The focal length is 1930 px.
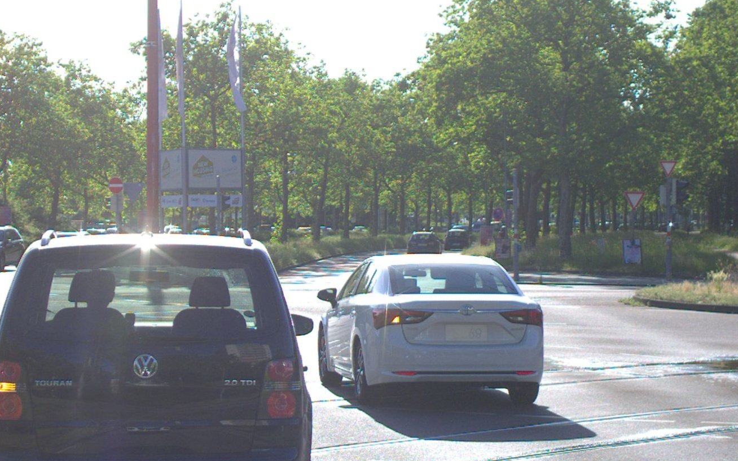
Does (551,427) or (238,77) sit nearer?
(551,427)

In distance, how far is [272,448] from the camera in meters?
9.16

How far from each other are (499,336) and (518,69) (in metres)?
59.8

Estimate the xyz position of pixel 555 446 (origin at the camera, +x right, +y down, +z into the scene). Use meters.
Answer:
(1.53, 1.75, 15.88)

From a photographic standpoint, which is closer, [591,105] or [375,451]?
[375,451]

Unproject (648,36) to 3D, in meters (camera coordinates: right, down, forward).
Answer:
(10.60, -7.28, 73.85)

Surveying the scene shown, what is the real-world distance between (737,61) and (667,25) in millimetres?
3171

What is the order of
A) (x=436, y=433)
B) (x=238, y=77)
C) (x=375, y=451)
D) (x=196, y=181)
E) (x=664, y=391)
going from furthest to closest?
1. (x=238, y=77)
2. (x=196, y=181)
3. (x=664, y=391)
4. (x=436, y=433)
5. (x=375, y=451)

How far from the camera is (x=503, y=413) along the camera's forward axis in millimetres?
18388

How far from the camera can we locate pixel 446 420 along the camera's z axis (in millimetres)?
17924

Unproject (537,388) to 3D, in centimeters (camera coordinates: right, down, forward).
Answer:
(155, 144, 1775)

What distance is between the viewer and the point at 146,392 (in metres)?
8.96

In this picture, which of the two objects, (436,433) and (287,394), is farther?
(436,433)

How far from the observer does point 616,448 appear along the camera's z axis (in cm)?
1591

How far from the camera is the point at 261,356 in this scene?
919cm

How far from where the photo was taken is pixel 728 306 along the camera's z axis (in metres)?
35.4

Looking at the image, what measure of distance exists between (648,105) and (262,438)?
2796 inches

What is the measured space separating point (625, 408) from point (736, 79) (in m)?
58.1

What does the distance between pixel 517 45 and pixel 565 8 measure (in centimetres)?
335

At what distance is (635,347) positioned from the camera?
27910 mm

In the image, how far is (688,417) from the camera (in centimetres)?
1848

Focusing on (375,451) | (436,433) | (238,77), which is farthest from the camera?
(238,77)

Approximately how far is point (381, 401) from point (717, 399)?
398 centimetres
